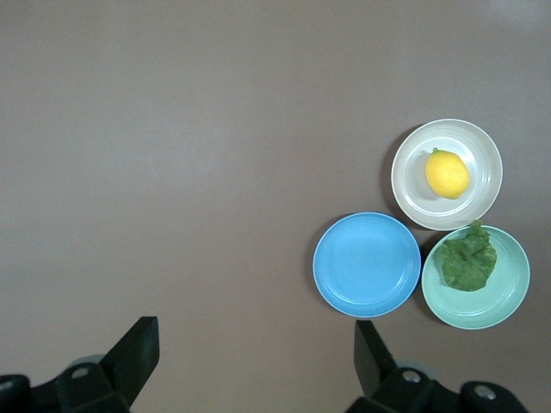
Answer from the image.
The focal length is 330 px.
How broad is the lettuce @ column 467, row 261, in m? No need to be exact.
0.10 m or so.
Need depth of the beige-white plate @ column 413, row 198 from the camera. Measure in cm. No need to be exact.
Depth: 61 cm.
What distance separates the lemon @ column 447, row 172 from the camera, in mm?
I'd say 547 mm.
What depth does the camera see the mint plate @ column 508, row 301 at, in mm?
It's 626 mm away.
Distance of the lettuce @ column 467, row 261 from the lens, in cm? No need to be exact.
Close to 61 cm.
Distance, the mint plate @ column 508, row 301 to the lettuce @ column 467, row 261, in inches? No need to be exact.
It comes to 5 in.
